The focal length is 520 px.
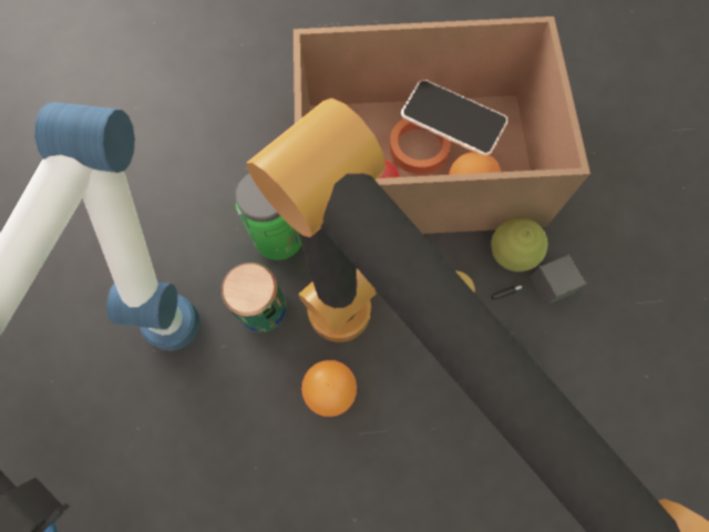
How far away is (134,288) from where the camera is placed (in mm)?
627

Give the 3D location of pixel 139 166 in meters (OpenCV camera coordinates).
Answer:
(-0.362, -0.167, 0.882)

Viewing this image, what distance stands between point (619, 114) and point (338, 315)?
2.048 feet

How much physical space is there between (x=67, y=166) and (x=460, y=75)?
0.62 m

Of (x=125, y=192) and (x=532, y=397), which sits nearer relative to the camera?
(x=532, y=397)

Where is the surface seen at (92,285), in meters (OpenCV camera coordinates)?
(-0.406, 0.030, 0.812)

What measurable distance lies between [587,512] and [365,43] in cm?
67.1

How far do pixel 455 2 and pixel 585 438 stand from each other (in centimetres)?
88.3

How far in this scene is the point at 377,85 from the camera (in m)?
0.88

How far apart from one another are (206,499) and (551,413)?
1.731 ft

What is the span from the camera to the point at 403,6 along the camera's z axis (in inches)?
39.07

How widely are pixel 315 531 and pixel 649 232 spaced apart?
26.55 inches

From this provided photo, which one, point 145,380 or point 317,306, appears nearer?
point 317,306

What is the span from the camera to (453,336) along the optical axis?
36.5 centimetres

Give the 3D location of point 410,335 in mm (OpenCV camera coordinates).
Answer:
(83, 103, 781)

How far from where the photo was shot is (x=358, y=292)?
679mm

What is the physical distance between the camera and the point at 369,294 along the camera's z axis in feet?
2.27

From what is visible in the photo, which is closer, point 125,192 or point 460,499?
point 125,192

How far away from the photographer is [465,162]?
2.595 feet

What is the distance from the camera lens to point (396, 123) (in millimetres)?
902

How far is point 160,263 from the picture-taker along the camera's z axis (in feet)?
2.70

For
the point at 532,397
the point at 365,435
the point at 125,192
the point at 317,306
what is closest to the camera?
the point at 532,397

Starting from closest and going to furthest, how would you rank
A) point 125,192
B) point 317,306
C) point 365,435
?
point 125,192
point 317,306
point 365,435
